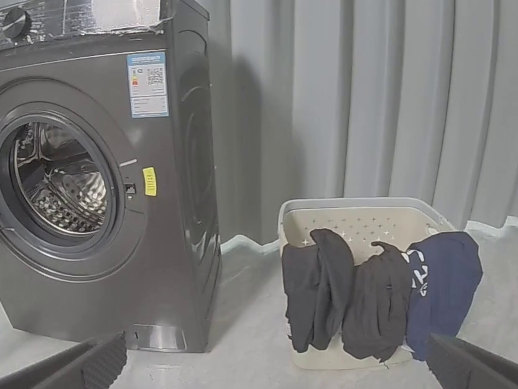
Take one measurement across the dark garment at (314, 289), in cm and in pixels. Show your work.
Real span ≈ 12.0 cm
Opposite edges: (285, 293), (351, 285)
Span in the image = √((351 - 285)² + (293 - 285)²) = 66 px
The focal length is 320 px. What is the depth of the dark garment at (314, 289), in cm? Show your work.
Distance from the camera = focal length × real span / span in the image = 320 × 12.0 / 66 = 58.2 cm
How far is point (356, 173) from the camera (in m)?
1.20
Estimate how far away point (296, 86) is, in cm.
112.2
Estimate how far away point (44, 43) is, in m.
0.49
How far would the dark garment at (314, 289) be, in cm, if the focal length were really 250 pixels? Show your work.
Distance from the camera = focal length × real span / span in the image = 250 × 12.0 / 66 = 45.5 cm
